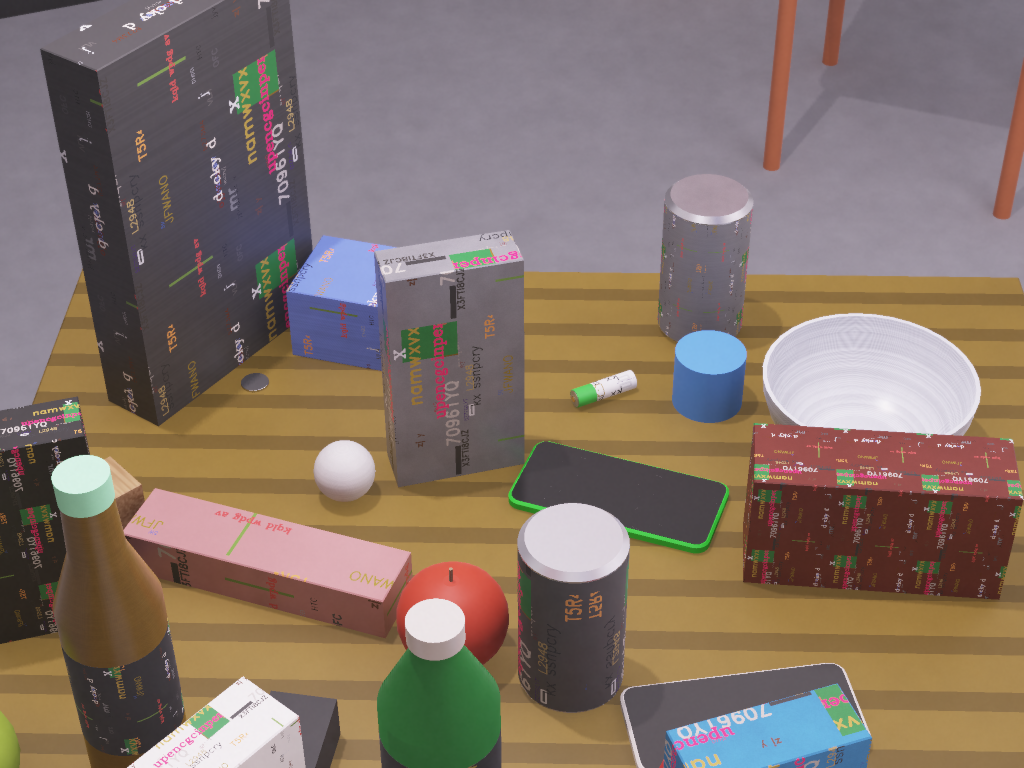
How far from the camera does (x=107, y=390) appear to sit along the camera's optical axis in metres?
1.321

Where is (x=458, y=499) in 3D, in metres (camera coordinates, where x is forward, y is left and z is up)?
(1.243, 0.038, -0.081)

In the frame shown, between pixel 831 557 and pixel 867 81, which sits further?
pixel 867 81

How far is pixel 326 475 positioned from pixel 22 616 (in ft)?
0.726

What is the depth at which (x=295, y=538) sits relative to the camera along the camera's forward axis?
3.818ft

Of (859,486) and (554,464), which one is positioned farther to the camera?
(554,464)

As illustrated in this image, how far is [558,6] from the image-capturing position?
3388 mm

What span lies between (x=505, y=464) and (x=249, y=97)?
12.47 inches

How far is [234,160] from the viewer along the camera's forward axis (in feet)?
4.147

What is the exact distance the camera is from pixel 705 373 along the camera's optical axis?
4.190ft

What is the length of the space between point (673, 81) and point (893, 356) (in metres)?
1.930

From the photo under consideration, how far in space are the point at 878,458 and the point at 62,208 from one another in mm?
1998

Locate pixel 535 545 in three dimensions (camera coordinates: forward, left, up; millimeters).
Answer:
(1034, -14, -94)

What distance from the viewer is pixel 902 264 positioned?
272.4 cm

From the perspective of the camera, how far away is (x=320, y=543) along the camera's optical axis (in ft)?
3.805

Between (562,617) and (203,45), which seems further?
(203,45)

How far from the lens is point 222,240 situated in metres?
1.286

